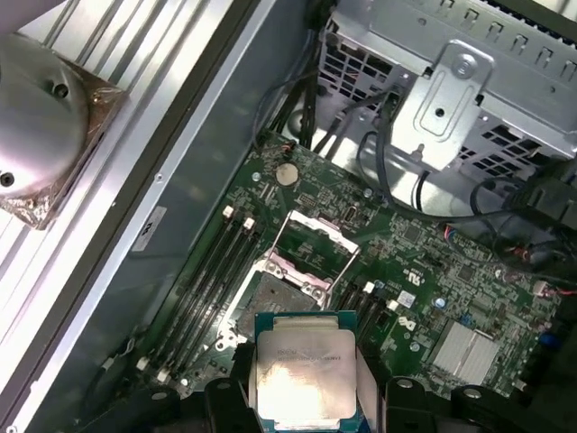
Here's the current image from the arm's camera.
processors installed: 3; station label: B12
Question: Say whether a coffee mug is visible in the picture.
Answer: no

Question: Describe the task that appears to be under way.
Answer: A gripper is holding a processor over a motherboard, apparently to install it in or remove it from the socket.

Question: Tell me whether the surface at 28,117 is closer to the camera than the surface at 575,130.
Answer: no

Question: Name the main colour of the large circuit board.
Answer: green

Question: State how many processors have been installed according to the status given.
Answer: 3 processors have been installed.

